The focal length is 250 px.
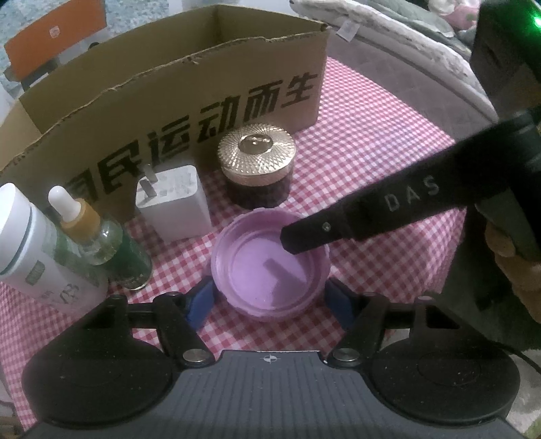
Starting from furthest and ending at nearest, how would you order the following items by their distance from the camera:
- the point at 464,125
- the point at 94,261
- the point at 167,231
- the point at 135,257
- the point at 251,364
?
1. the point at 464,125
2. the point at 167,231
3. the point at 135,257
4. the point at 94,261
5. the point at 251,364

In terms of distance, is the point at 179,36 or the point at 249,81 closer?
the point at 249,81

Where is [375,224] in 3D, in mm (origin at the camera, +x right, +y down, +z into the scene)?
(42, 1, 98)

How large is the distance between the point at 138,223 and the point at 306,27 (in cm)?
22.2

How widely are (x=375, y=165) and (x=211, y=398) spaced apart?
223 mm

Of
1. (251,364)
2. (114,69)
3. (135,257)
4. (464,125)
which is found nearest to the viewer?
(251,364)

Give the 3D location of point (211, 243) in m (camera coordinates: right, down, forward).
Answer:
(-0.043, 0.015, 0.178)

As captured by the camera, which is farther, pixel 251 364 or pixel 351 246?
pixel 351 246

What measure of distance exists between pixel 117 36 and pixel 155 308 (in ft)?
1.060

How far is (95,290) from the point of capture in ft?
0.466

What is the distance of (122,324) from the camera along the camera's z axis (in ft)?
0.225

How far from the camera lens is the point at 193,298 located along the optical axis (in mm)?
110

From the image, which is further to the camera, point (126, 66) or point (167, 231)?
point (126, 66)

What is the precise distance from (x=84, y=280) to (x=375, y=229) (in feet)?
0.567

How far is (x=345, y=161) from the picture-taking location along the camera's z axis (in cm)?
21.6

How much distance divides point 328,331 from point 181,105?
0.169 meters

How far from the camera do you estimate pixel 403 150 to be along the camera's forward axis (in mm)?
229

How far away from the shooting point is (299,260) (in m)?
0.157

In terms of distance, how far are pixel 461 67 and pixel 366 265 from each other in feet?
1.601

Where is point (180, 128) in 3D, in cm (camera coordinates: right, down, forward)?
(-6.3, -6.5, 15.7)

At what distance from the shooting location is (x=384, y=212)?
0.302 feet

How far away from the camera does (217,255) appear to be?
14.6cm

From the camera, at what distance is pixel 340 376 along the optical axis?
0.054 m
